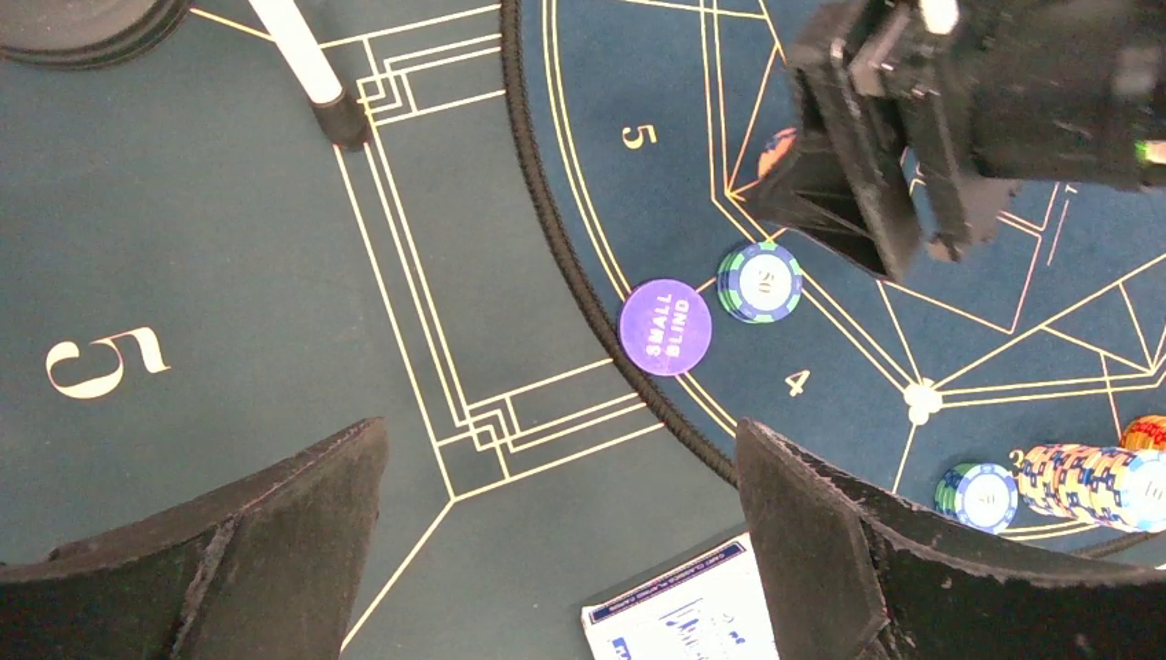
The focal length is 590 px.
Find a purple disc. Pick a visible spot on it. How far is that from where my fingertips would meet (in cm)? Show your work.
Where the fingertips would meet: pixel (560, 432), depth ~ 14.8 cm
Purple disc: pixel (666, 319), depth ~ 29.0 cm
Ahead = object depth - fingertip depth = 29.0 - 14.8 = 14.2 cm
Right of the fingertips ~ 4.4 cm
Down from the fingertips ~ -3.2 cm
Straight-line distance = sqrt(ahead**2 + right**2 + down**2) = sqrt(14.2**2 + 4.4**2 + (-3.2)**2) = 15.2 cm
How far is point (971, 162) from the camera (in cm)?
16.9
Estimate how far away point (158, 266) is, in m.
0.256
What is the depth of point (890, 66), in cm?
14.5
